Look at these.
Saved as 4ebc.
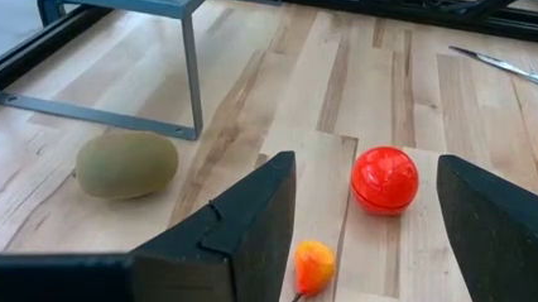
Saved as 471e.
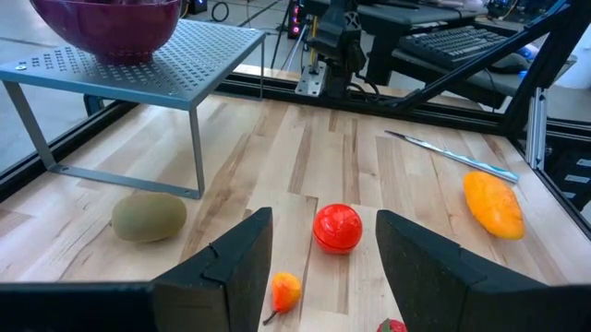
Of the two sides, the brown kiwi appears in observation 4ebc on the left.
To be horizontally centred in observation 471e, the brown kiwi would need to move right.
